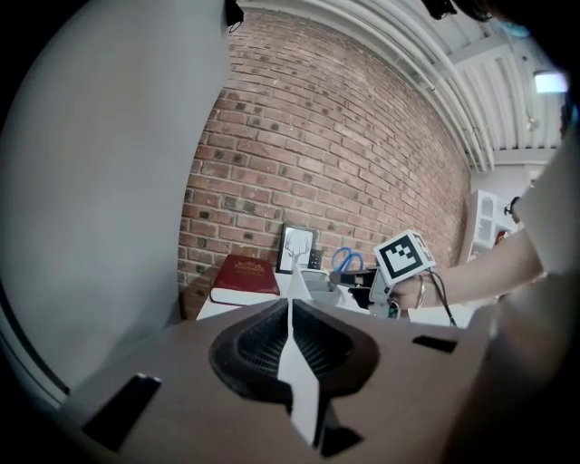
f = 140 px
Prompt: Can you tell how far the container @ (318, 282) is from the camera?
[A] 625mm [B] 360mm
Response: B

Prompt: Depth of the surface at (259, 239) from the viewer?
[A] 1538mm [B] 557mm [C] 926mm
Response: B

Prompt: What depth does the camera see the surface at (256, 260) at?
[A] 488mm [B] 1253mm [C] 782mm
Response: A

